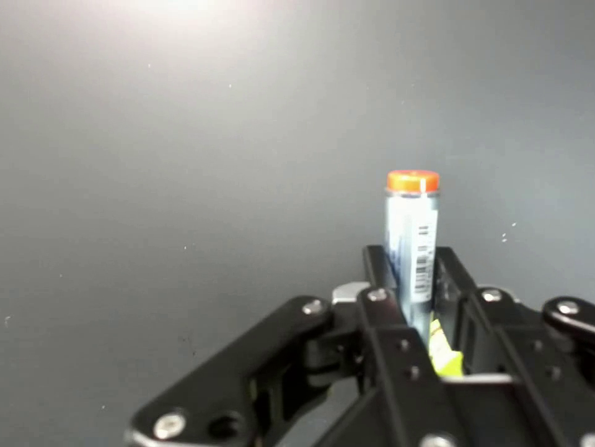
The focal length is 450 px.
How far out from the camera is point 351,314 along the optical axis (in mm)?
128

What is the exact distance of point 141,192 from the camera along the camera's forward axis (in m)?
0.38

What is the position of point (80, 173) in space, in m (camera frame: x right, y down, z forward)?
(-0.179, -0.041, 0.392)

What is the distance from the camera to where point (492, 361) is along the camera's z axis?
0.10m

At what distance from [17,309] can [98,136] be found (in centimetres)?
16.3

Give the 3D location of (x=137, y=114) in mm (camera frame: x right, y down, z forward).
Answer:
(-130, -89, 381)

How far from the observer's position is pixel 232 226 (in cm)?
36.4

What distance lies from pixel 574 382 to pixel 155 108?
0.36 metres

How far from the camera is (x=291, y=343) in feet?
0.35

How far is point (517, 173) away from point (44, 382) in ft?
1.36

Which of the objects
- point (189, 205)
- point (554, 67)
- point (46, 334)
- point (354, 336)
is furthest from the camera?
point (46, 334)

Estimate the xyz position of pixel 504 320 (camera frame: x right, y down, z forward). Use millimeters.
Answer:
(53, 25, 113)

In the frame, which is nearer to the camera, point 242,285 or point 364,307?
point 364,307

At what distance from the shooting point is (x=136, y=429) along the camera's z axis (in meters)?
0.08

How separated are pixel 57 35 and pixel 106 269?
200 millimetres

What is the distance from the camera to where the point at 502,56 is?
1.051ft

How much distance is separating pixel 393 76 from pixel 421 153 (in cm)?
6.2

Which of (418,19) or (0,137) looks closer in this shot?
(418,19)

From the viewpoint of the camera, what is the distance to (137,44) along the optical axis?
15.01 inches

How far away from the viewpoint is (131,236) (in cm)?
38.2

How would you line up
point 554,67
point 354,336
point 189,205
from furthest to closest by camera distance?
point 189,205
point 554,67
point 354,336

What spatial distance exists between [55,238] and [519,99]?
15.14 inches

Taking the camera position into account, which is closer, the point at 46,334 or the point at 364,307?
the point at 364,307
